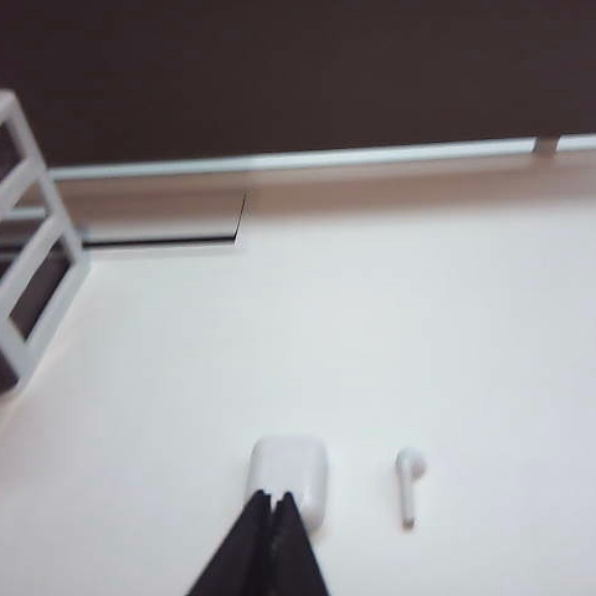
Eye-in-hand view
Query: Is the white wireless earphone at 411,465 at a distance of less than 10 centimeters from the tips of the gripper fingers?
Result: Nope.
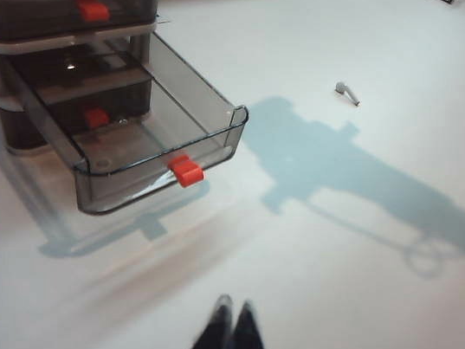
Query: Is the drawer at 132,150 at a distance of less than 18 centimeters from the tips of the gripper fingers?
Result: Nope.
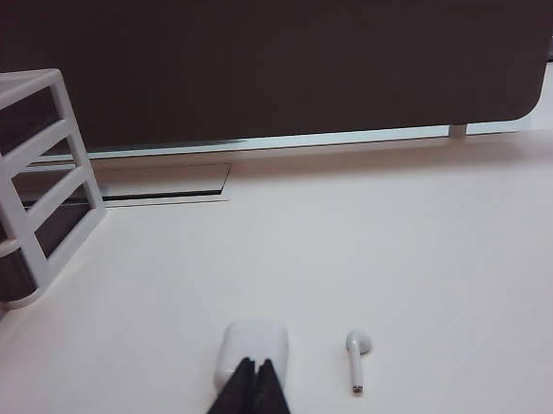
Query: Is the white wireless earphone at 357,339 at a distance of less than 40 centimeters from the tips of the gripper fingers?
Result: Yep.
